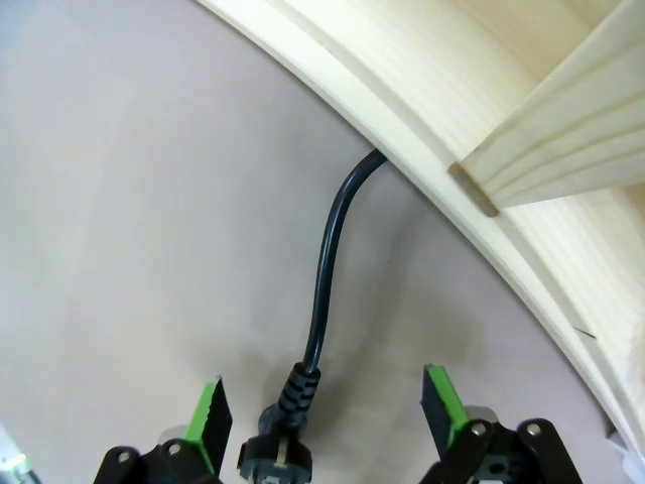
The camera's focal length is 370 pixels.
In the comparison between the spot at pixel (218, 57) and the spot at pixel (198, 390), the closer to the camera is the spot at pixel (218, 57).
Between the spot at pixel (39, 417) and the spot at pixel (550, 374), the one that lies farther from the camera is the spot at pixel (39, 417).
A straight line from the spot at pixel (116, 270) to the spot at pixel (268, 132) would be 12.0 centimeters long.
The direct distance between the spot at pixel (198, 390) and the spot at pixel (564, 355) works out to 19.9 centimeters.
Along the camera's viewing axis, the spot at pixel (564, 355) is 15.0 centimeters out.
Of the spot at pixel (268, 132) and the spot at pixel (116, 270), the one farther from the camera is the spot at pixel (116, 270).
From the spot at pixel (218, 57) to the spot at pixel (550, 374) it is 23.5 centimeters.
